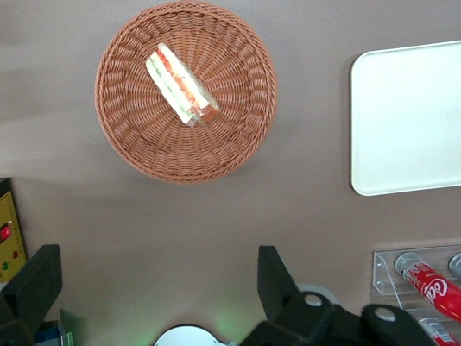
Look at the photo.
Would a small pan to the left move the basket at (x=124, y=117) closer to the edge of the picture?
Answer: No.
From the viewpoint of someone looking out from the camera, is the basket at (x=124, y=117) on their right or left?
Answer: Left.
